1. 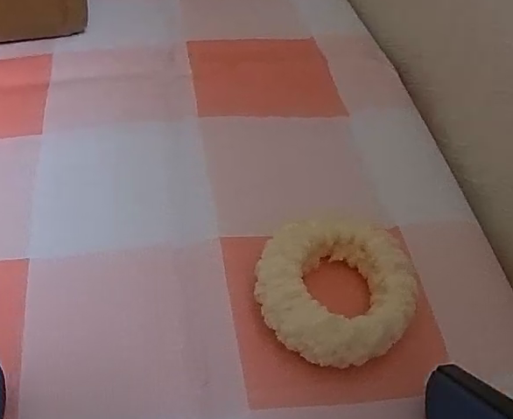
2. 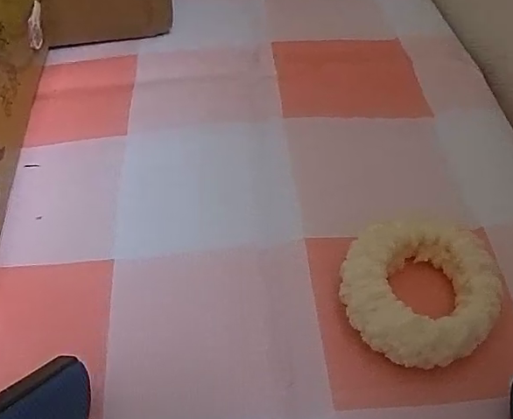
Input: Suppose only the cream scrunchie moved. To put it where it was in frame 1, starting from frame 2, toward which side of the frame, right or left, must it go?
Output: Left.
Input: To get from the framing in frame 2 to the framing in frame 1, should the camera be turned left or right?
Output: Right.
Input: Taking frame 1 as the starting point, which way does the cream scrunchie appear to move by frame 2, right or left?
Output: Right.
